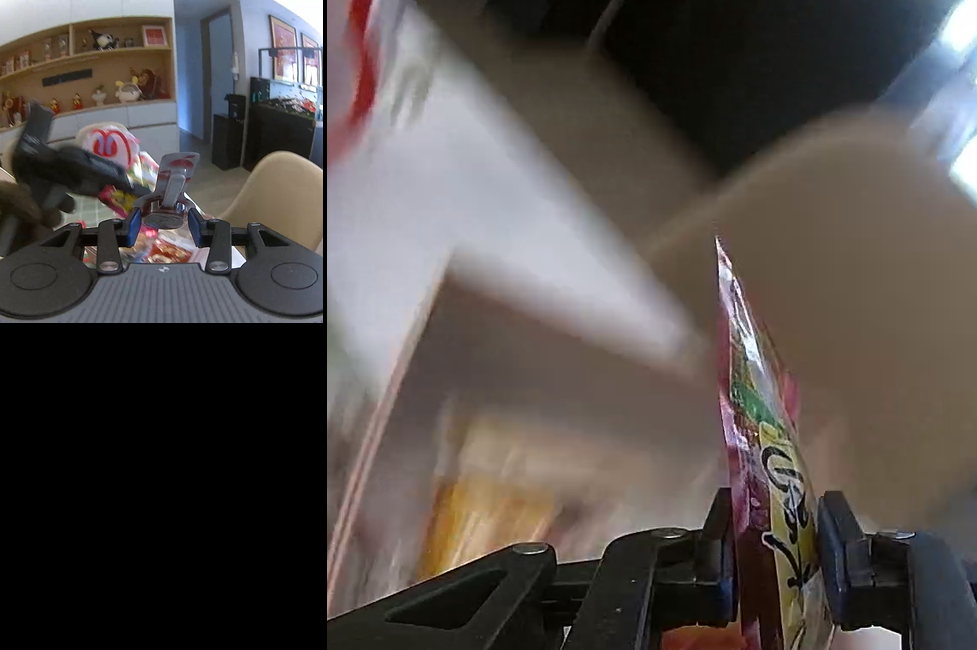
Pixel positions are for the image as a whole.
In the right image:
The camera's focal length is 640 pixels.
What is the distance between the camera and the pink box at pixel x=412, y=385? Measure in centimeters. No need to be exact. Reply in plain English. The distance from the camera to the pink box at pixel x=412, y=385 is 22 centimeters.
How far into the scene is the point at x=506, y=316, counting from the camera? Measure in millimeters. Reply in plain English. Along the camera's viewing axis, the point at x=506, y=316 is 262 millimeters out.
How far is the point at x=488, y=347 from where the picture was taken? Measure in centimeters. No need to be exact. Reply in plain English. Relative to the camera, the point at x=488, y=347 sits at a depth of 27 centimeters.
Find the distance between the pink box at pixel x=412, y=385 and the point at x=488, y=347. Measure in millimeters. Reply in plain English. The estimated distance from the point at x=488, y=347 to the pink box at pixel x=412, y=385 is 58 millimeters.
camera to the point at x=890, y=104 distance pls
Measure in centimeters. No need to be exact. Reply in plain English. The distance between the lens and the point at x=890, y=104 is 177 centimeters.
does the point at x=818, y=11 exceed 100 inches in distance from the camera no
